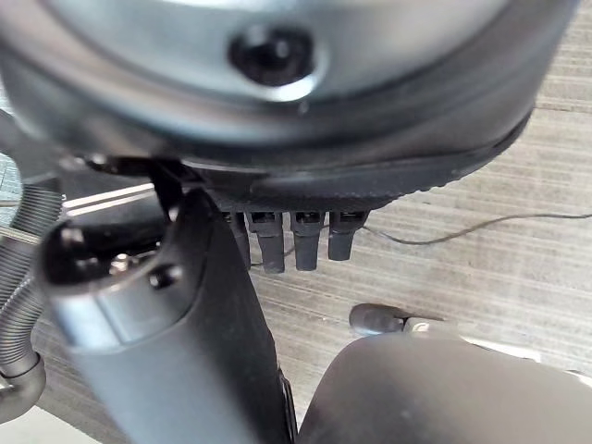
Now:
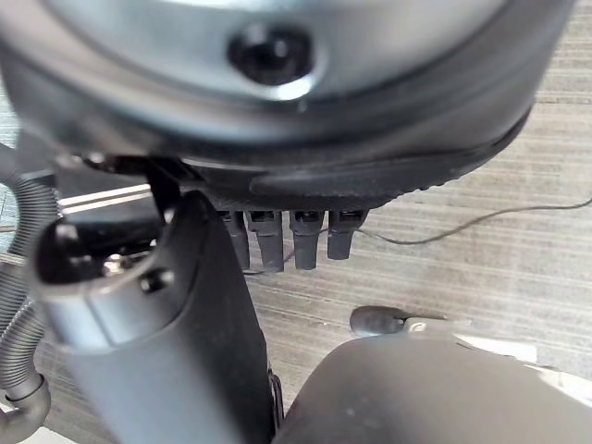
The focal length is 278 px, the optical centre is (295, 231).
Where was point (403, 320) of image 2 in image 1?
[404, 319]
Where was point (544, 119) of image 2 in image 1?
[556, 127]
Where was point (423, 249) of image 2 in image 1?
[427, 250]
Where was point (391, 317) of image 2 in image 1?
[391, 316]
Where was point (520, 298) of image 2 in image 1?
[520, 304]
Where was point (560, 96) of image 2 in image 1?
[574, 105]
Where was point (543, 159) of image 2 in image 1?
[553, 167]
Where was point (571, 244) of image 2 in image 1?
[575, 254]
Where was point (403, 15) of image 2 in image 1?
moved
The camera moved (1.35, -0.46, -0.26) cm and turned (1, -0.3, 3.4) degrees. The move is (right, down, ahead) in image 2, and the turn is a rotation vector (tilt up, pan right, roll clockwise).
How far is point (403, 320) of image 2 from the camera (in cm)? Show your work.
Match in image 1: (404, 319)
Lens distortion: small
Corrected for the turn = (404, 319) rotated by (-1, 0.3, -3.4) degrees = (412, 318)
Parallax in x = 412 - 403 = 9 px, too small to triangulate
Estimated depth ~ 57.9 cm
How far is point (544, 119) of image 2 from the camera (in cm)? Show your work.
Match in image 1: (556, 127)
Lens distortion: small
Corrected for the turn = (556, 127) rotated by (-1, 0.3, -3.4) degrees = (550, 117)
Parallax in x = 550 - 544 = 6 px, too small to triangulate
Estimated depth ~ 51.5 cm
